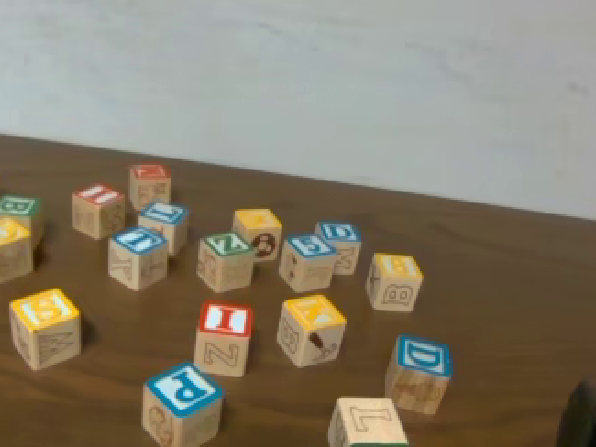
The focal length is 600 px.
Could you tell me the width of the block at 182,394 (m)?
Looks like 0.041 meters.

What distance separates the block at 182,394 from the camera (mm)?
Somewhere near 294 millimeters.

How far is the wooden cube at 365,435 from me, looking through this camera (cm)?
28.6 centimeters or so.

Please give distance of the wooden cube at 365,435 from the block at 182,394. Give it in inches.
I get 3.6 inches.

